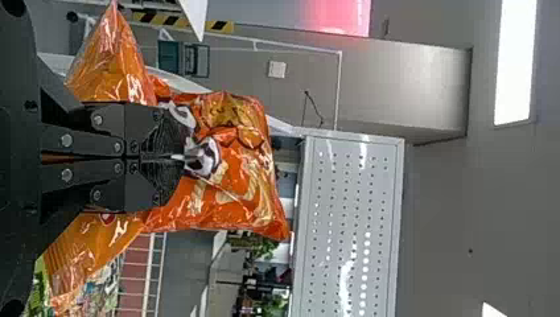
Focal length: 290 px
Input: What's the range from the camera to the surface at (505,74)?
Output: Close to 1907mm.
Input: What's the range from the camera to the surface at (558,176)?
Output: Close to 1470mm.
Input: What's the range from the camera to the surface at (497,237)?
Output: Close to 1804mm.
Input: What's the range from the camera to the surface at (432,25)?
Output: Close to 2921mm.
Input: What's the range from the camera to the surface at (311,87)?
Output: Close to 2211mm.
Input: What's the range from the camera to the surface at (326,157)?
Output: Close to 548mm.
